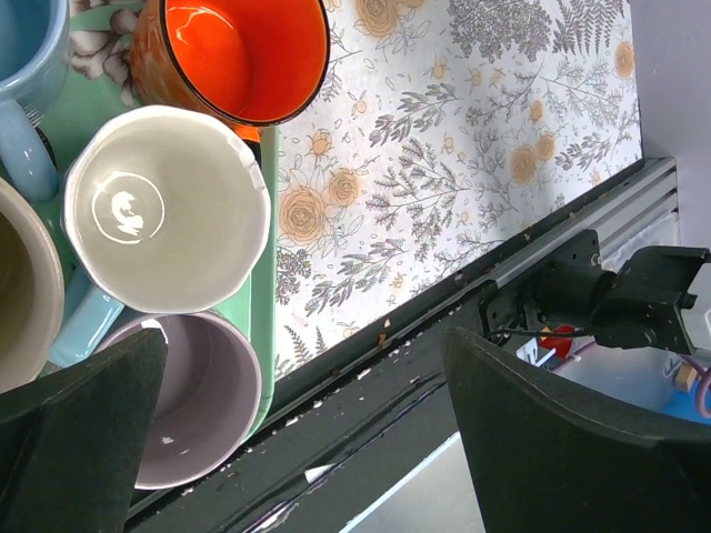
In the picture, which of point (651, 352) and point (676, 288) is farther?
point (651, 352)

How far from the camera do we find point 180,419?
0.924 feet

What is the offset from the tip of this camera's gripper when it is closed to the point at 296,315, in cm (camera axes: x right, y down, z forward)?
(-3.0, 1.7, 21.0)

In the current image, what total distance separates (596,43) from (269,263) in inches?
18.05

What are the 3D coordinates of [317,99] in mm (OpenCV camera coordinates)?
(-29, -122, 348)

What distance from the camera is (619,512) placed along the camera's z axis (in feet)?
0.223

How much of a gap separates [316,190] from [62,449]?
0.950 feet

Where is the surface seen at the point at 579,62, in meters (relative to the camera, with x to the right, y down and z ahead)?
(0.237, -0.218, 0.532)

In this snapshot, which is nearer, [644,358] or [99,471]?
[99,471]

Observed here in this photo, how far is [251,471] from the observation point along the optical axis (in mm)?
350

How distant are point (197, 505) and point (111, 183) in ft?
0.751

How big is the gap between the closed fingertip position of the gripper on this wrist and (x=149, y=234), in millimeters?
154

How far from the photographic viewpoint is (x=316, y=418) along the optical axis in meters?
0.379

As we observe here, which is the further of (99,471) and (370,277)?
(370,277)

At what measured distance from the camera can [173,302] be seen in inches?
7.53

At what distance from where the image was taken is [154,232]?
0.258m

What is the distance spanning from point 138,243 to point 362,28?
237 mm

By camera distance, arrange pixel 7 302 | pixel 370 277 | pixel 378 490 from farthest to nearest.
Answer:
pixel 378 490, pixel 370 277, pixel 7 302

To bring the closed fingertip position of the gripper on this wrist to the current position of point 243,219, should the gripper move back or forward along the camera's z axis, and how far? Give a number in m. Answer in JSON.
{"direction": "forward", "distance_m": 0.062}

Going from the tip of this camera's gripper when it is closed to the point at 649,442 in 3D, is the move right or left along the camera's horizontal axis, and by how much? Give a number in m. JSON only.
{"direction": "right", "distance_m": 0.052}

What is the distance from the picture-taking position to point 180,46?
0.278 m

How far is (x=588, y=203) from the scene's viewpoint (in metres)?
0.578

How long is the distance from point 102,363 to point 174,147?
0.138 m

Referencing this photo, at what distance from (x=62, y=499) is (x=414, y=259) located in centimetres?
36.0

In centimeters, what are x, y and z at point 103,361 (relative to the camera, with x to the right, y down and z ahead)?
(-5.8, 2.2, 10.4)

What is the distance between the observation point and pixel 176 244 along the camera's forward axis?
0.233m

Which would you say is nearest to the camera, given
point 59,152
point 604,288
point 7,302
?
point 7,302
